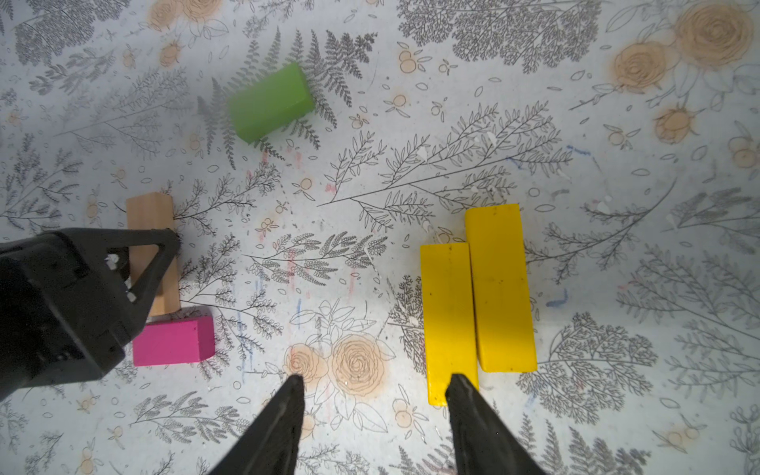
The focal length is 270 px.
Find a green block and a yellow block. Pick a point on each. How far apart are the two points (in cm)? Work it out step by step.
Green block: at (275, 101), depth ≈ 19.5 cm
Yellow block: at (447, 282), depth ≈ 16.3 cm
Offset across the image ≈ 16.7 cm
Depth offset = 19.5 - 16.3 = 3.2 cm
Distance = √(offset across the image² + depth offset²) = √(16.7² + 3.2²) = 17.0 cm
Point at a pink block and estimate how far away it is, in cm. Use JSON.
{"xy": [172, 342], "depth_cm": 19.7}
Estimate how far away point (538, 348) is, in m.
0.16
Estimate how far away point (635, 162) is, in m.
0.16
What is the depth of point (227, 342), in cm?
20.6
